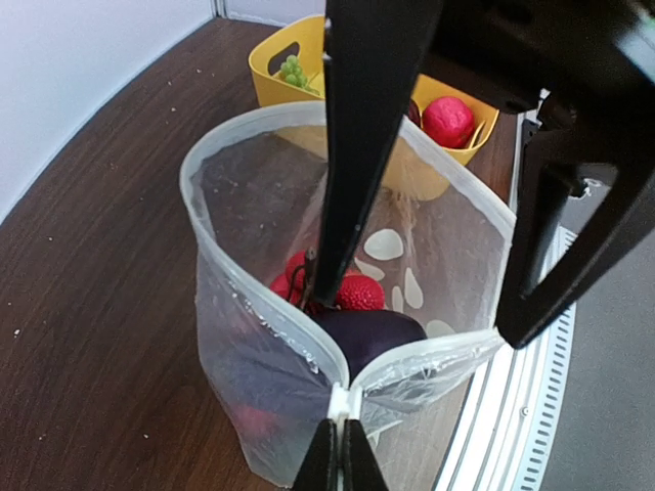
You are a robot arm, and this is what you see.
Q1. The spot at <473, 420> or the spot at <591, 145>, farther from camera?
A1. The spot at <473, 420>

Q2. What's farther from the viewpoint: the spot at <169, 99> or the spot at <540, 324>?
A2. The spot at <169, 99>

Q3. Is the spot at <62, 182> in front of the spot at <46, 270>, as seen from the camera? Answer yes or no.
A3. No

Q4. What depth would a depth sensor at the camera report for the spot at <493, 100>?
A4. About 10.2 cm

